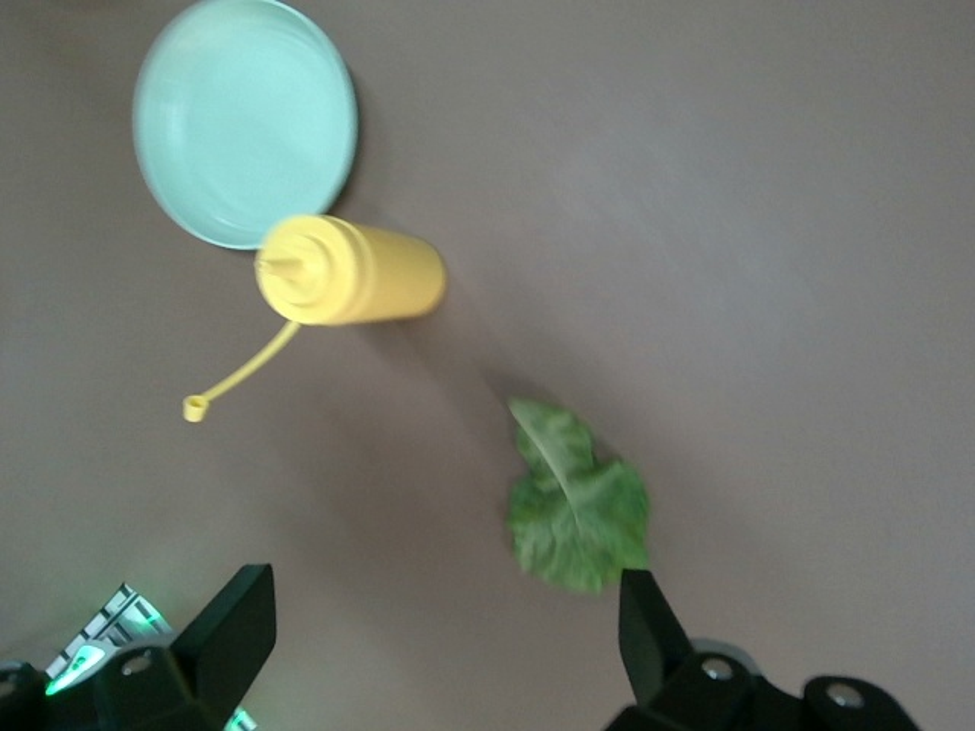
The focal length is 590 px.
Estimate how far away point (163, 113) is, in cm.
50.4
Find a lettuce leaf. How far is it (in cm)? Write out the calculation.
Location: (578, 510)
Edges: (576, 591), (580, 420)
Span in pixels = √((580 - 576)² + (591 - 420)²) = 171 px
Real span ≈ 14.1 cm
Depth = focal length · real span / span in pixels = 590 · 14.1 / 171 = 48.6 cm
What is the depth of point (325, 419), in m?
0.519
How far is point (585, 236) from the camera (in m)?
0.451
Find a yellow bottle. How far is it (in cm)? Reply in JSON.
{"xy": [355, 273], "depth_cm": 32.1}
